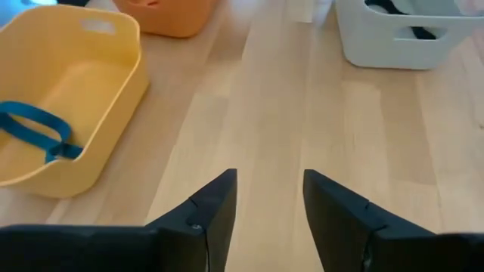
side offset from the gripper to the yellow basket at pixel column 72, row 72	left by 0.24 m
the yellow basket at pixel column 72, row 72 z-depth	0.32 m
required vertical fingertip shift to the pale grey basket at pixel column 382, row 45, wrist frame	up by 0.06 m
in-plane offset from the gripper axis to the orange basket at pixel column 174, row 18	left by 0.11 m; up by 0.10 m
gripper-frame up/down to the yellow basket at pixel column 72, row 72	up by 0.03 m
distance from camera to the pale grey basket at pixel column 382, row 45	0.29 m
